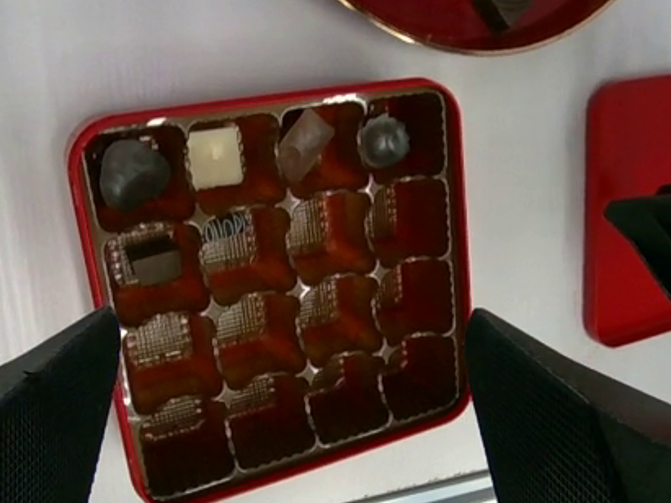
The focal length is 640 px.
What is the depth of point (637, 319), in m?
0.465
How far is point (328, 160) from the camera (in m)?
0.342
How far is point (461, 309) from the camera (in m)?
0.341
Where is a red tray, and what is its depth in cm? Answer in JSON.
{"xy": [283, 378], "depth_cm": 33.9}
